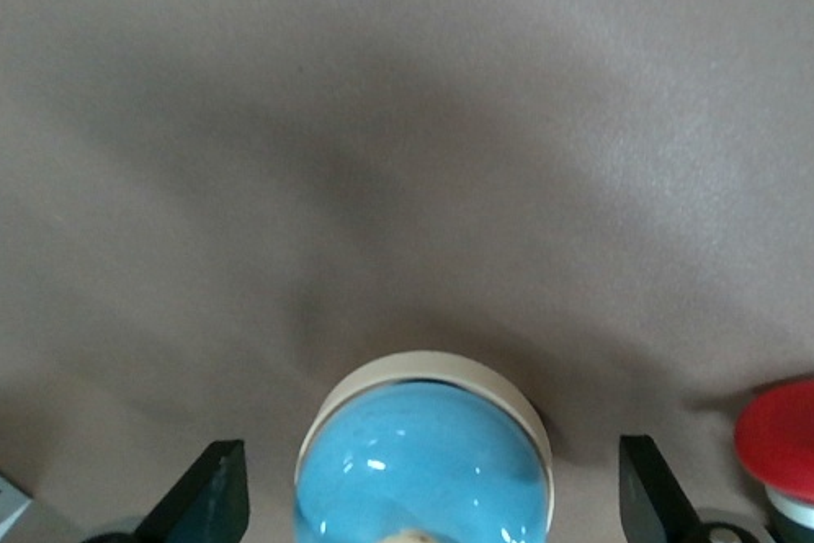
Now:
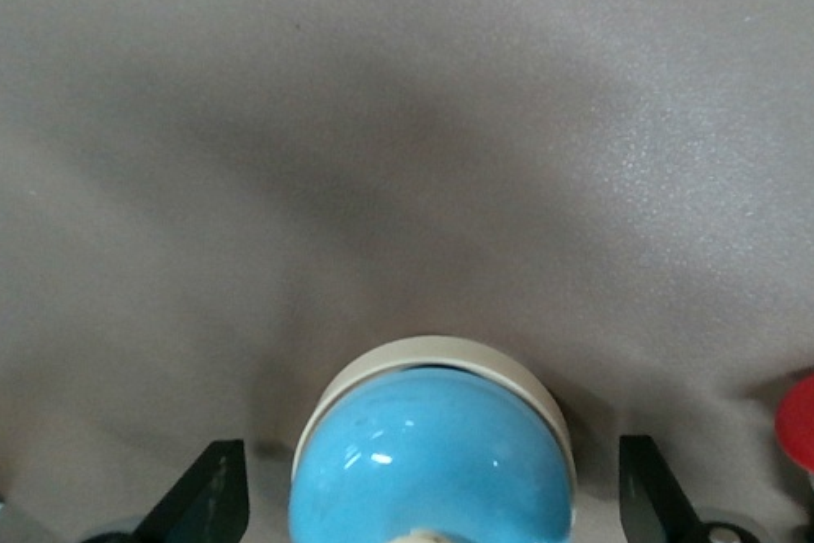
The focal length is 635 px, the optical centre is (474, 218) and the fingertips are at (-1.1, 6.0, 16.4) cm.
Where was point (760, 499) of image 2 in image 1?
[724, 503]
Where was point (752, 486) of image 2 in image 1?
[716, 491]
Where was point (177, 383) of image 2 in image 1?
[191, 375]
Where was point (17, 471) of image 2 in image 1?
[43, 469]
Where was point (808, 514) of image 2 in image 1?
[767, 518]
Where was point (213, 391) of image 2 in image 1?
[226, 382]
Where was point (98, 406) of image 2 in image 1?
[119, 401]
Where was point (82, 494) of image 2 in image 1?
[103, 490]
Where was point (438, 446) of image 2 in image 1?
[427, 454]
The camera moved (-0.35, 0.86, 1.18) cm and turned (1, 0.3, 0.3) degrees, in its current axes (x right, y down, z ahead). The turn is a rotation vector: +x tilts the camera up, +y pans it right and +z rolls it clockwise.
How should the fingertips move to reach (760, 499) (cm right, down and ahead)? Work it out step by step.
In image 1: (724, 503)
Lens distortion: small
Without the rotation = (724, 503) rotated by (-1, -0.3, -0.3) degrees = (724, 514)
Disparity in x = 724 − 760 = -36 px
Pixels from centre = 724 − 474 = 250 px
Depth = (focal length × move right − pixels from centre × move ahead) ÷ disparity = (635 × (-0.35) − 250 × 1.18) ÷ (-36) = (-222.25 − 295) ÷ (-36) = -517.25 ÷ (-36) = 14.4 cm
Right of the camera ≈ 6.6 cm
Down from the camera ≈ 6.5 cm
Offset = (right, down, depth) − fingertips = (6.6, 6.5, 14.4) − (-1.1, 6.0, 16.4) = (7.7, 0.5, -2.0) cm
If I closed now, would that point be between the fingertips? no
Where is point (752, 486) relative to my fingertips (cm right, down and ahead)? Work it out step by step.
In image 1: (716, 491)
Lens distortion: small
Without the rotation = (716, 491) rotated by (-1, -0.3, -0.3) degrees = (716, 502)
Disparity in x = 716 − 752 = -36 px
Pixels from centre = 716 − 474 = 242 px
Depth = (focal length × move right − pixels from centre × move ahead) ÷ disparity = (635 × (-0.35) − 242 × 1.18) ÷ (-36) = (-222.25 − 285.56) ÷ (-36) = -507.81 ÷ (-36) = 14.1 cm
Right of the camera = (x − centre x) × depth ÷ focal length = (752 − 474) × 14.1 ÷ 635 = 6.2 cm
Down from the camera = (y − centre y) × depth ÷ focal length = (486 − 218) × 14.1 ÷ 635 = 6.0 cm
Offset = (right, down, depth) − fingertips = (6.2, 6.0, 14.1) − (-1.1, 6.0, 16.4) = (7.3, 0.0, -2.3) cm
If I closed now, would that point be between the fingertips? no
